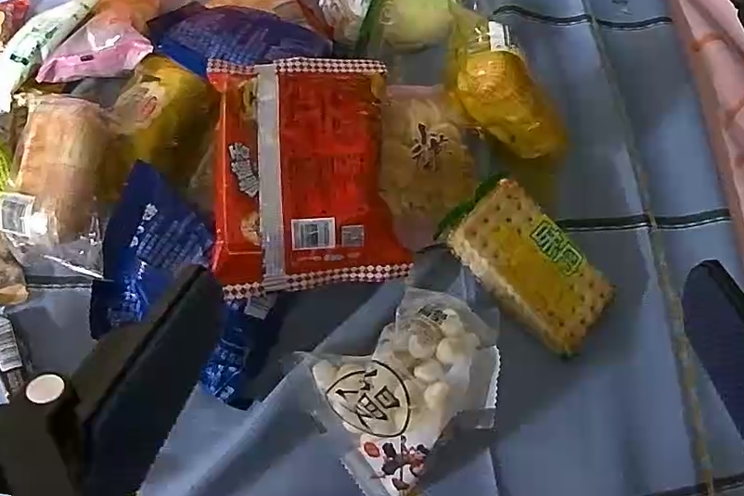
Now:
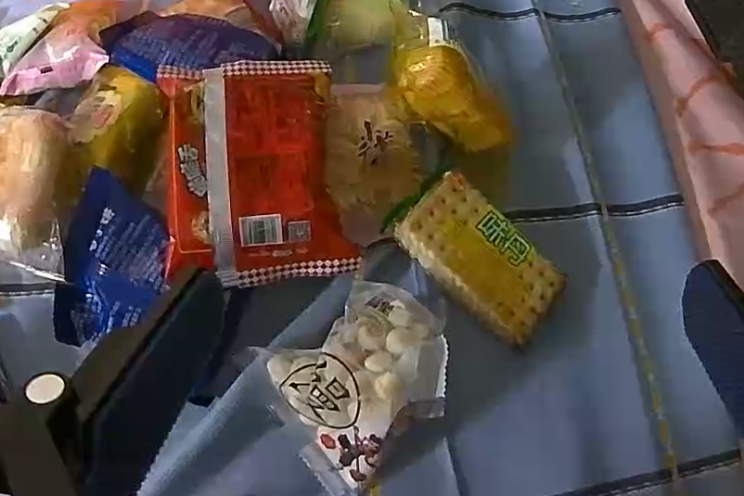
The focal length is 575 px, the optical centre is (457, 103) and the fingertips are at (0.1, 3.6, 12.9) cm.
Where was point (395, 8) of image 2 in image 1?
[453, 9]
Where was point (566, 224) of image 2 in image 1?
[615, 235]
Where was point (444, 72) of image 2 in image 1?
[505, 78]
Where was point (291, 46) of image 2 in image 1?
[343, 44]
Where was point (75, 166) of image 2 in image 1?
[117, 159]
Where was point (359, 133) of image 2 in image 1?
[413, 135]
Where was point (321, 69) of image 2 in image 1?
[377, 69]
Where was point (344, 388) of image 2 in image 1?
[394, 398]
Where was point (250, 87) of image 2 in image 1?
[304, 85]
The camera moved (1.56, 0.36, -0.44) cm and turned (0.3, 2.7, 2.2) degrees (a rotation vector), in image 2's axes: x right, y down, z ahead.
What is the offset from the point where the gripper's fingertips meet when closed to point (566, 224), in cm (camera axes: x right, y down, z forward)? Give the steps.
In image 1: (615, 235)
Lens distortion: too large to triangulate
Estimated depth ~ 31.9 cm
Right of the camera ~ 6.2 cm
Down from the camera ~ 6.9 cm
From the fingertips = (right, down, depth) - fingertips = (6.2, 6.9, 31.9) - (0.1, 3.6, 12.9) = (6.1, 3.3, 19.0) cm
Between the fingers? no
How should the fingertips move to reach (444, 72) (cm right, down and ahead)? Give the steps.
In image 1: (505, 78)
Lens distortion: small
With the camera's turn undone = (505, 78) rotated by (-0.3, -2.7, -2.2) degrees = (477, 80)
Disparity in x = 477 - 444 = 33 px
Pixels from centre = 477 - 457 = 20 px
Depth = (focal length * move right - pixels from centre * move ahead) / disparity = (575 * 1.56 - 20 * (-0.44)) / 33 = (897 - (-8.8)) / 33 = 905.8 / 33 = 27.4 cm
Right of the camera = (x - centre x) * depth / focal length = (444 - 457) * 27.4 / 575 = -0.6 cm
Down from the camera = (y - centre y) * depth / focal length = (72 - 103) * 27.4 / 575 = -1.5 cm
From the fingertips = (right, down, depth) - fingertips = (-0.6, -1.5, 27.4) - (0.1, 3.6, 12.9) = (-0.7, -5.1, 14.5) cm
Between the fingers? no
